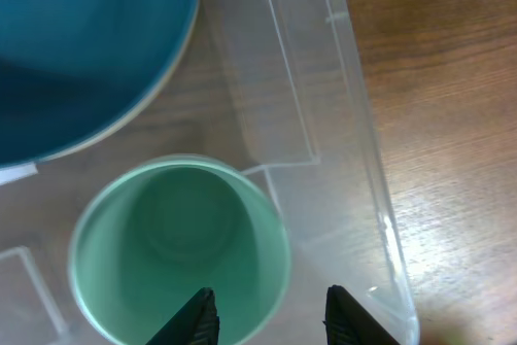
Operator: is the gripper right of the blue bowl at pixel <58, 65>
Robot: Yep
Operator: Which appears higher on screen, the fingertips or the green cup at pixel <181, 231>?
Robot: The green cup at pixel <181, 231>
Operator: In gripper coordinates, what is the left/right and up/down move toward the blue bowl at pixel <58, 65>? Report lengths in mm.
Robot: Left 123 mm, up 51 mm
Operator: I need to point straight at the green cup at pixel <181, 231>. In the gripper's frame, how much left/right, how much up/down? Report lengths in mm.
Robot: Left 59 mm, down 49 mm
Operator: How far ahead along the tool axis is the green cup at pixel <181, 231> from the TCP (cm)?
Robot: 11.0 cm
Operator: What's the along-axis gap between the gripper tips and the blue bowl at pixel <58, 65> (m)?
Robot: 0.128 m
